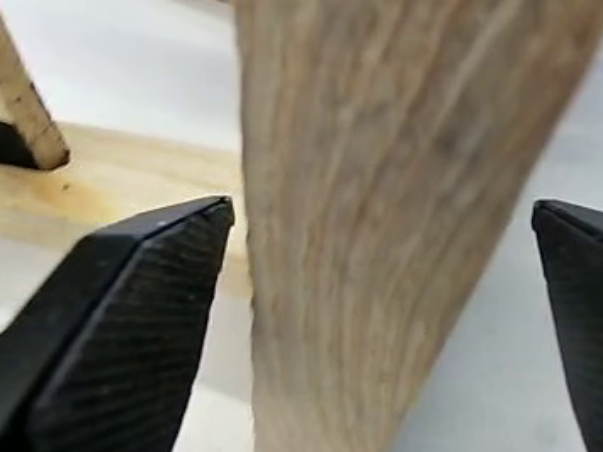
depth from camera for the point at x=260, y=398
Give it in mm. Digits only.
114
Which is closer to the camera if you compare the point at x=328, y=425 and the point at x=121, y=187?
point at x=328, y=425
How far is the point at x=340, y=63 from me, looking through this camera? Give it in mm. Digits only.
60
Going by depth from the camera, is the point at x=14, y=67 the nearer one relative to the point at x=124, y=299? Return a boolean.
False
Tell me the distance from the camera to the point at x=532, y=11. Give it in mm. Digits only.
47
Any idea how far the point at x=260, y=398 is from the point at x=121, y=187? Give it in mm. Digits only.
87
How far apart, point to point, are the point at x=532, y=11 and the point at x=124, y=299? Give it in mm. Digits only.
58
